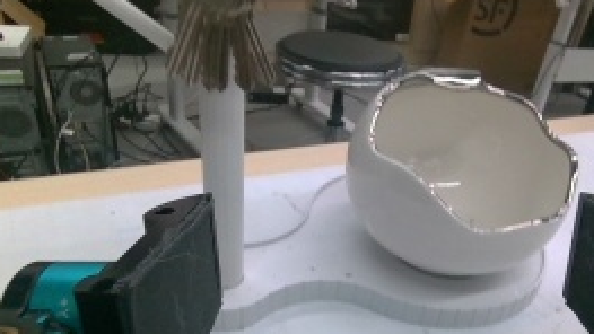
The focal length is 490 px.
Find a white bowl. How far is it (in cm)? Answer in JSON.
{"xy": [461, 168], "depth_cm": 35.1}
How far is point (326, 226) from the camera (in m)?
0.33
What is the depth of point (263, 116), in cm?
204.8
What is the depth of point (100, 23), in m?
2.37
